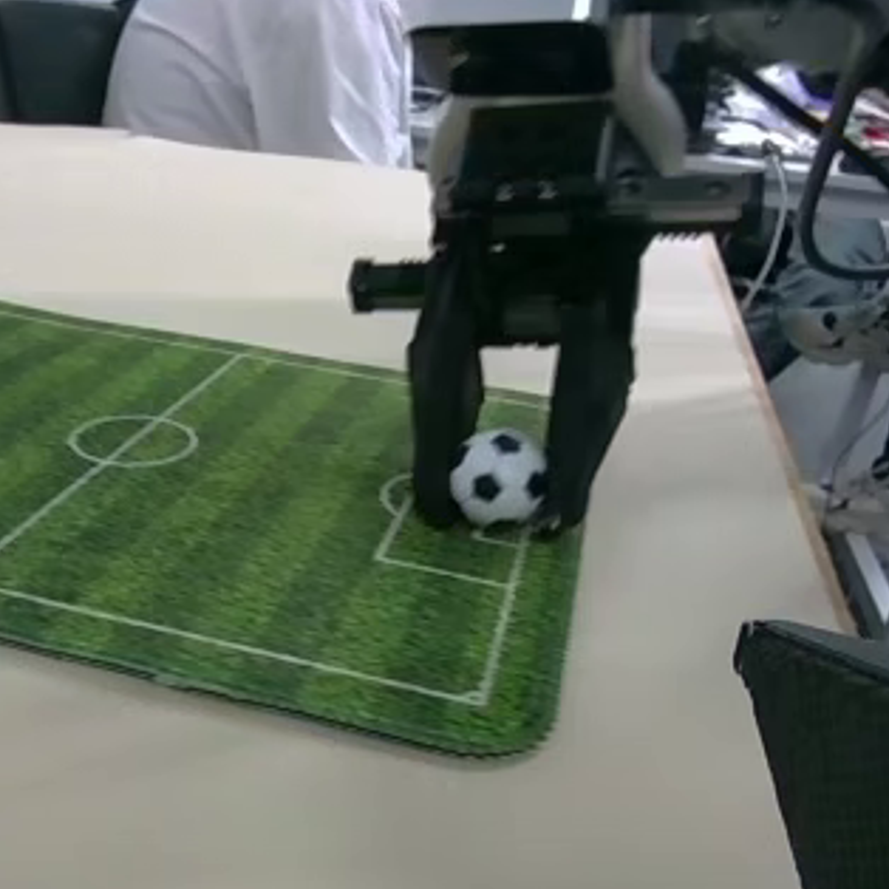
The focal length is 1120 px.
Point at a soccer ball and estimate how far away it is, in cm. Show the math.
Pixel: (499, 465)
Edge pixels: (451, 478), (545, 478)
Apparent size = 545 - 451 = 94 px
True size ≈ 2.2 cm
Distance = focal length * true size / apparent size = 1120 * 2.2 / 94 = 26.2 cm
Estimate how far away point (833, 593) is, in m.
0.25
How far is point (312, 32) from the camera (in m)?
1.02
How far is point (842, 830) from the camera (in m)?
0.09
